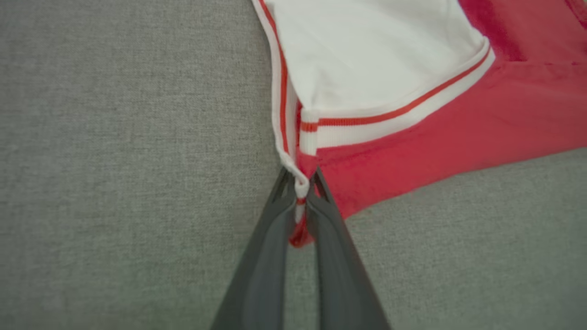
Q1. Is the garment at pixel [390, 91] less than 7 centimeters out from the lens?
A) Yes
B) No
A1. B

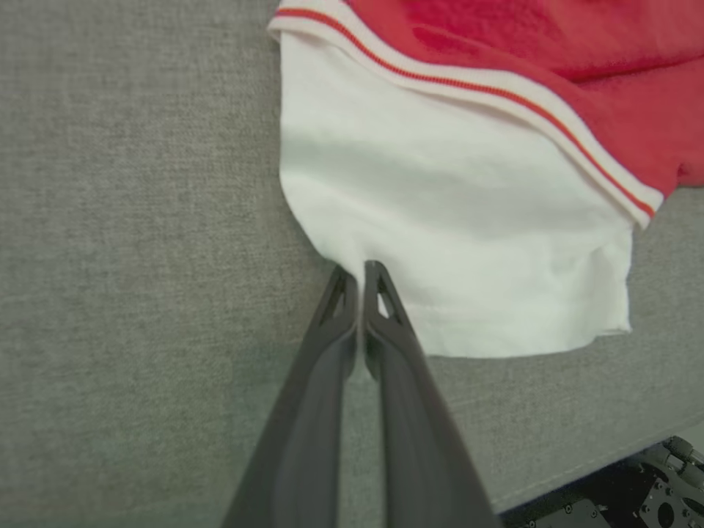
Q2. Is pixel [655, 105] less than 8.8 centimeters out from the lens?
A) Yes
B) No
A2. B

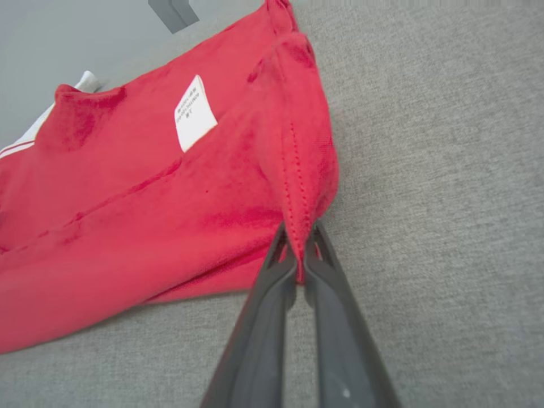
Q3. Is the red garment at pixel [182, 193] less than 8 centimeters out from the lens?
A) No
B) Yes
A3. A

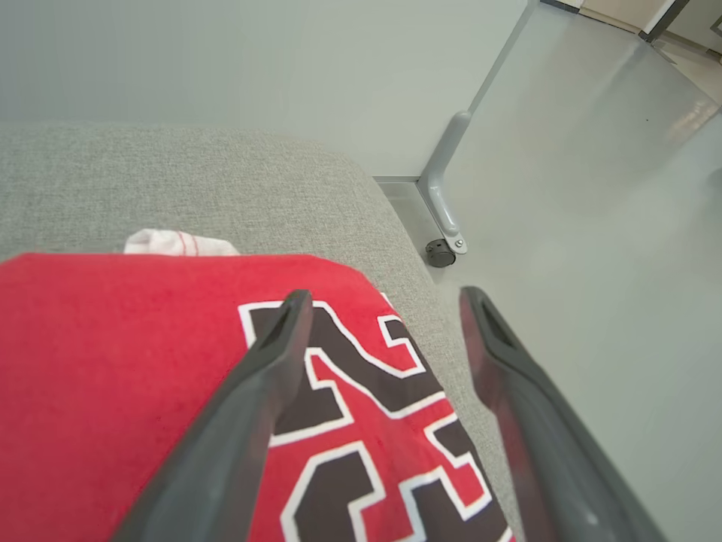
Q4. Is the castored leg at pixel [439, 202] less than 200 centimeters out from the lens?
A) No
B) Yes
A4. B

